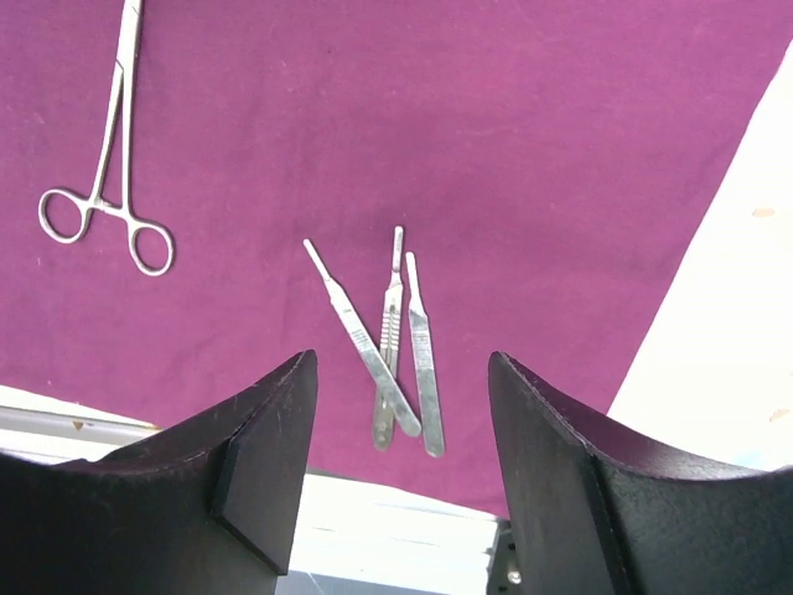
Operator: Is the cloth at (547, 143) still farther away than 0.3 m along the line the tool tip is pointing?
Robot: No.
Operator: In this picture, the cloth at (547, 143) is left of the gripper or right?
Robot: Easy: right.
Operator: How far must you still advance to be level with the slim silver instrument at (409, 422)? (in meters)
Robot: Approx. 0.045 m.
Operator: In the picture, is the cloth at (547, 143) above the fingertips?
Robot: Yes.
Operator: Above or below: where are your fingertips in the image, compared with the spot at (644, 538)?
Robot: The fingertips appear above the spot at (644, 538) in the image.
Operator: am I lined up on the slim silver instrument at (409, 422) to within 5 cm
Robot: No.
